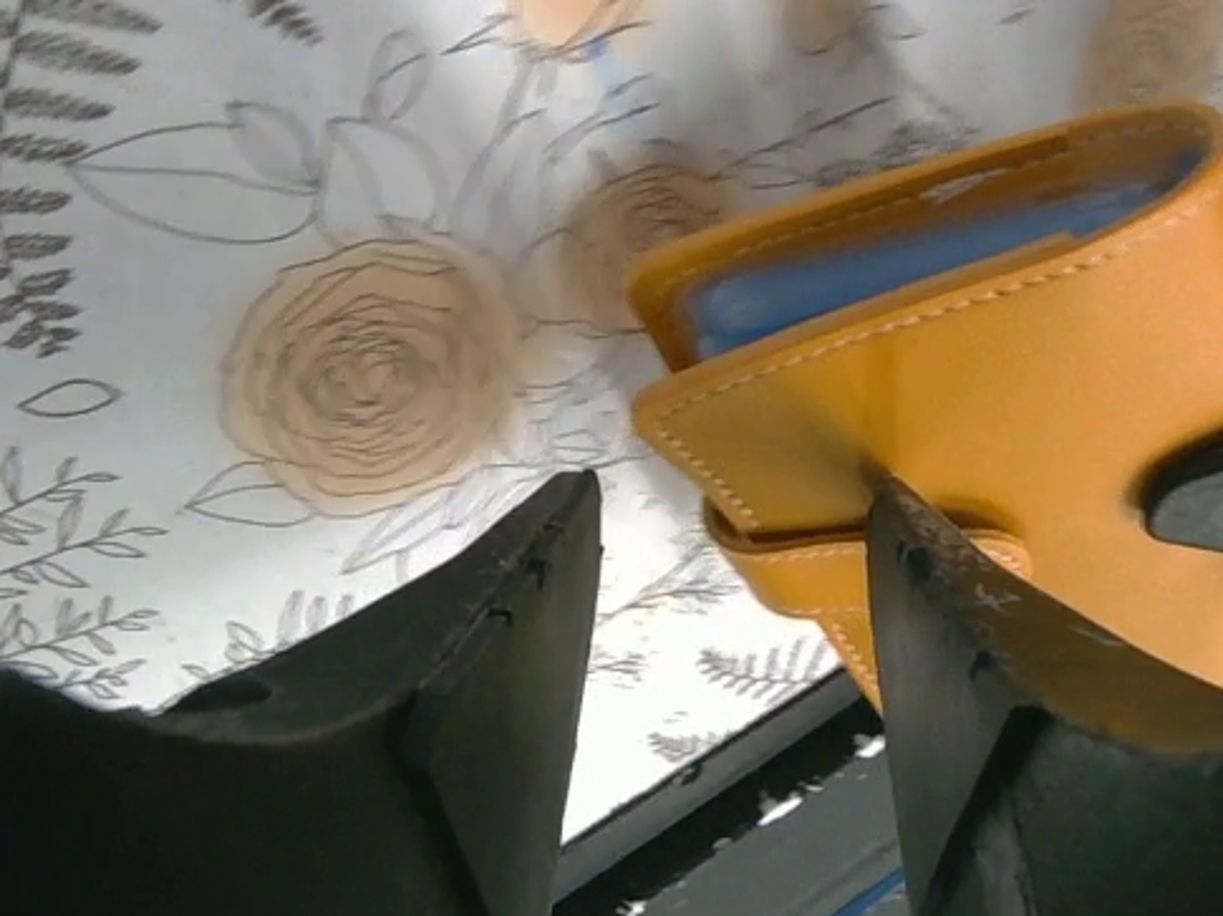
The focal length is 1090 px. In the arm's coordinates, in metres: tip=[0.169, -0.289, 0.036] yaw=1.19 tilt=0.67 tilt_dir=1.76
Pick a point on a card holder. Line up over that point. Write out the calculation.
Card holder: at (1032, 372)
Where the gripper would land: (728, 496)
Gap right in the image ≈ 0.025 m
Gap up in the image ≈ 0.025 m
Image right, in the arm's axes = (cos(yaw), sin(yaw)) = (cos(1.19), sin(1.19)) = (0.372, 0.928)
Image up, in the arm's axes = (-sin(yaw), cos(yaw)) = (-0.928, 0.372)
Move = gap right · image right + gap up · image up = 0.025 · (0.372, 0.928) + 0.025 · (-0.928, 0.372) = (-0.014, 0.033) m
New position = tip + move = (0.169, -0.289) + (-0.014, 0.033) = (0.155, -0.256) m
Distance to move = √((-0.014)² + 0.033²) = 0.036 m
Lined up to begin with (within 0.02 m)? 0.036 ≥ 0.02, so no
